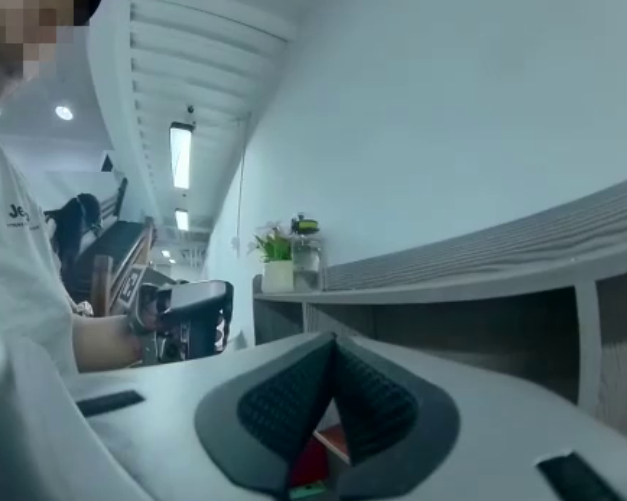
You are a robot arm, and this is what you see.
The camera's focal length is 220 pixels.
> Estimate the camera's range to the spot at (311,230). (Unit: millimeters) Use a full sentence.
The camera sees the spot at (311,230) at a depth of 479 millimeters.
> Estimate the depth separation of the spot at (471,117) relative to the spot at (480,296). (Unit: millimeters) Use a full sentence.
Seen from the camera, the spot at (471,117) lies further off than the spot at (480,296) by about 93 millimeters.
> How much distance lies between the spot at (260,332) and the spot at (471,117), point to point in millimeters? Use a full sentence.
Measured point to point, the spot at (260,332) and the spot at (471,117) are 629 millimeters apart.
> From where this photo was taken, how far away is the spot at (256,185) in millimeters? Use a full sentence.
In this image, the depth of the spot at (256,185) is roughly 1162 millimeters.
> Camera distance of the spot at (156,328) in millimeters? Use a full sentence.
The spot at (156,328) appears at a camera distance of 240 millimeters.
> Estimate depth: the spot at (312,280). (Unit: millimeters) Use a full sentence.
The spot at (312,280) appears at a camera distance of 485 millimeters.
